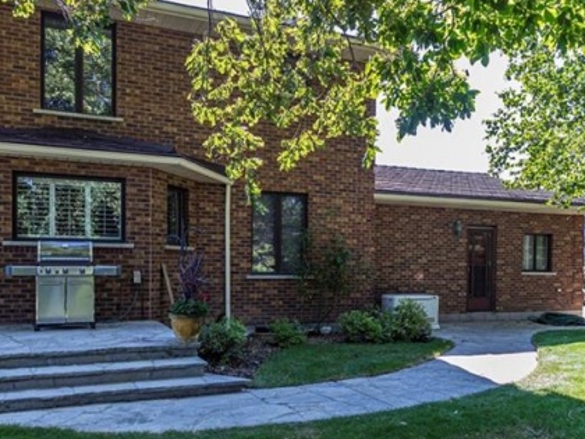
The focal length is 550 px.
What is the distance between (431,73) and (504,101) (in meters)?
9.71

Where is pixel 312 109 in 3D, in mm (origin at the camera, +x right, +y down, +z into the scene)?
(226, -1280, 6298)

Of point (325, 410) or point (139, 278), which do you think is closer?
point (325, 410)

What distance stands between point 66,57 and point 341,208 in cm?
649

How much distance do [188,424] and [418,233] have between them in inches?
379

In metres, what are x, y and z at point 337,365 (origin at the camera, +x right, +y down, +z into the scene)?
(0.67, 2.19, 8.32)

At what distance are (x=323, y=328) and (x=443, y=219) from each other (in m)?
4.79

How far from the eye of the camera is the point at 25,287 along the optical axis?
28.8ft

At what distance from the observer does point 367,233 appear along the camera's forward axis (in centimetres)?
1272

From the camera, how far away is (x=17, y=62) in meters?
9.52

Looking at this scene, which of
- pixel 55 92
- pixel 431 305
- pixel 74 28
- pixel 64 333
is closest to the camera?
pixel 74 28

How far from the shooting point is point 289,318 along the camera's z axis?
11644 mm

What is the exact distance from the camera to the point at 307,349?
31.9ft

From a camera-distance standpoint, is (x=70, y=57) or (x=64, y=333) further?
(x=70, y=57)

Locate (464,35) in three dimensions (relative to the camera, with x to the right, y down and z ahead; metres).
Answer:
(1.47, -1.58, 4.70)

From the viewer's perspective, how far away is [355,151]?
12584 millimetres

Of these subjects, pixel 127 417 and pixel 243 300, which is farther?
pixel 243 300

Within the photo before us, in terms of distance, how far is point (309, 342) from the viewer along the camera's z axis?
10.7m

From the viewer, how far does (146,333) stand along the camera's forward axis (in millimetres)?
8222

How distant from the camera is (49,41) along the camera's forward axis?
9.84 m

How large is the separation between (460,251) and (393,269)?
219 centimetres

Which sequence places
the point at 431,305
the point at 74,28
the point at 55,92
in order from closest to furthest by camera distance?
the point at 74,28, the point at 55,92, the point at 431,305

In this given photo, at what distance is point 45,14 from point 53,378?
22.1ft
